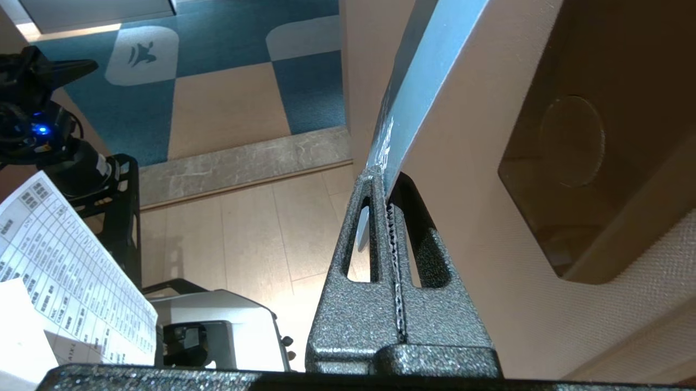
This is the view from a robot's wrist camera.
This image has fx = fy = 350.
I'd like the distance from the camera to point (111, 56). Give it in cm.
211.9 cm
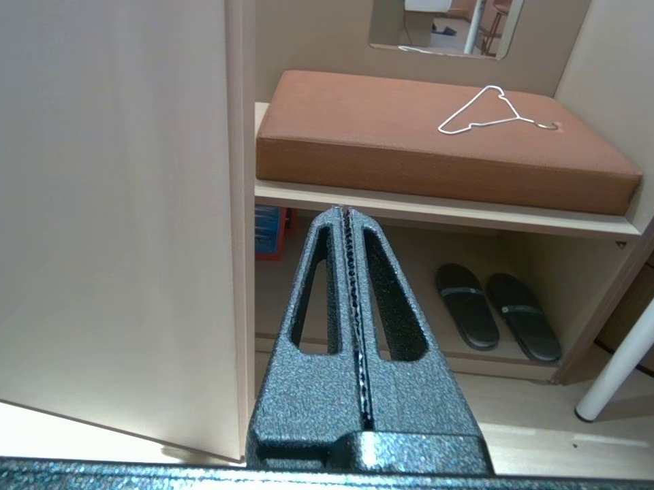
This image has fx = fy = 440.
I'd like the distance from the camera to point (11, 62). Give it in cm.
43.9 cm
